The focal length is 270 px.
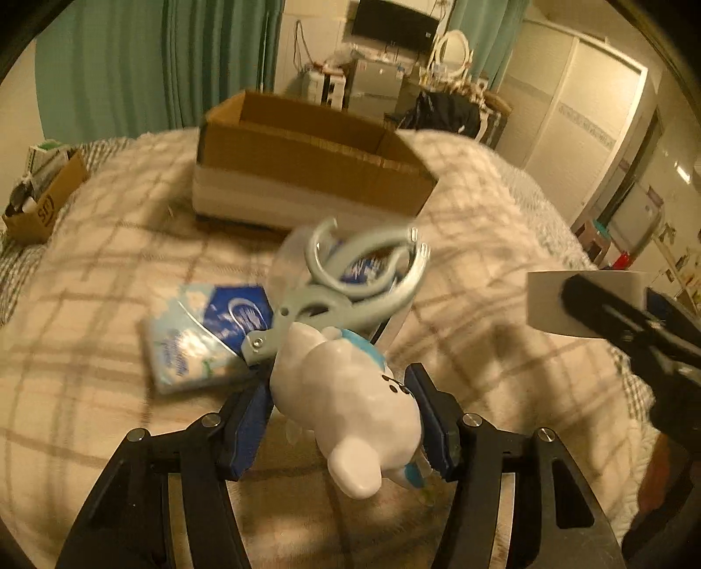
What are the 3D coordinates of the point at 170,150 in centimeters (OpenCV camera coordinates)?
(-28.4, -24.9, 33.3)

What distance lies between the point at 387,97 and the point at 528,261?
206.8 cm

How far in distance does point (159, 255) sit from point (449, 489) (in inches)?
9.68

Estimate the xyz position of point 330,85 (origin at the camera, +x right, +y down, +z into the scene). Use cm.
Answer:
(-7.3, -149.1, 144.1)

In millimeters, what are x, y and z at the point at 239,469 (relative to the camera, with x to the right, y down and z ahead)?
(-28, 48, 61)

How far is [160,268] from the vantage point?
0.531ft

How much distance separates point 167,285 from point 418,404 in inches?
6.46

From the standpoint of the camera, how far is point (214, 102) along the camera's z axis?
1.62 m

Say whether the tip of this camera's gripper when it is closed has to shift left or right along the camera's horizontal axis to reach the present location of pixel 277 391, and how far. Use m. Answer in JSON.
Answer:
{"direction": "left", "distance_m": 0.023}

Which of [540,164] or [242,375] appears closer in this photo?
[242,375]

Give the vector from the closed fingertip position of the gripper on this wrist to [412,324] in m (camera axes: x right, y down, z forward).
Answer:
(0.055, -0.016, 0.067)

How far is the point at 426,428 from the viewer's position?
79 millimetres

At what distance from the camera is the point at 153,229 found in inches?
7.65

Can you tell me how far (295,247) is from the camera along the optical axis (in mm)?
157

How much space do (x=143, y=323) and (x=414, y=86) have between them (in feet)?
8.27

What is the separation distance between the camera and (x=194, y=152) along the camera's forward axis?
0.32 m

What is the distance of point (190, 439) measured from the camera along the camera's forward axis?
0.202 ft

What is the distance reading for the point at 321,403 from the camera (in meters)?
0.08

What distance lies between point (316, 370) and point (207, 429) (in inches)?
1.58

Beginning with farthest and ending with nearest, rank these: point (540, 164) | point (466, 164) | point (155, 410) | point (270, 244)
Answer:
1. point (540, 164)
2. point (466, 164)
3. point (270, 244)
4. point (155, 410)

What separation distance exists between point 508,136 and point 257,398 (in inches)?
120.20

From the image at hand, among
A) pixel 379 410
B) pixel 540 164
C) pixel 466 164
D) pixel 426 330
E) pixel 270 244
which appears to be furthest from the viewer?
pixel 540 164

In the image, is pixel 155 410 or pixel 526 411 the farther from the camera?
pixel 526 411

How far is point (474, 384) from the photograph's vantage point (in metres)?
0.14

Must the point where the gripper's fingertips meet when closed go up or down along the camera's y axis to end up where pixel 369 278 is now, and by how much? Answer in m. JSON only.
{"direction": "up", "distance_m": 0.046}

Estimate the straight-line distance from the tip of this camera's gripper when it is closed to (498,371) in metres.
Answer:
0.10

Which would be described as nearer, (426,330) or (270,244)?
(426,330)
